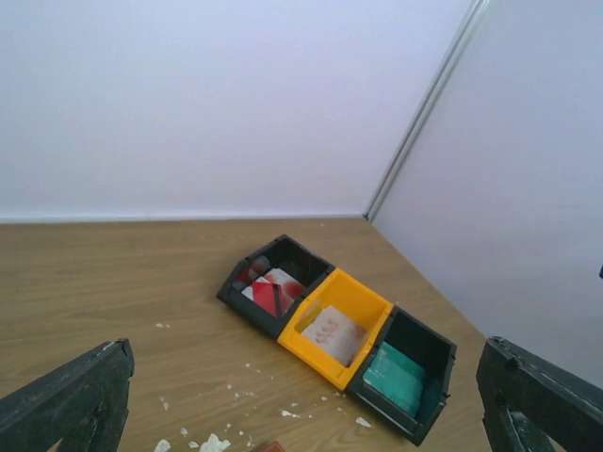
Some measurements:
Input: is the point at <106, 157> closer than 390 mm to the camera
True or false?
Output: False
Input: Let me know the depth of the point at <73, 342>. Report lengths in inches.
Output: 18.6 in
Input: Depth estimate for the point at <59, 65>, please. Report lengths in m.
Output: 0.522 m
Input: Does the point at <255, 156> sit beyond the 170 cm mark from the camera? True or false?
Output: False
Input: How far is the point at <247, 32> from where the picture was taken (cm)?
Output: 62.2 cm
